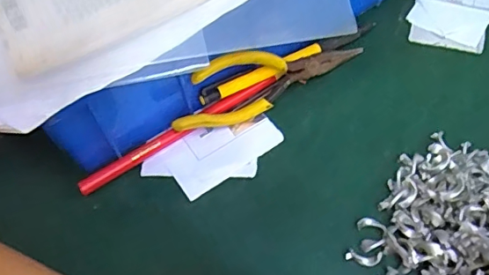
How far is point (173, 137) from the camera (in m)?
0.327
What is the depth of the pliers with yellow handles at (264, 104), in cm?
32.9
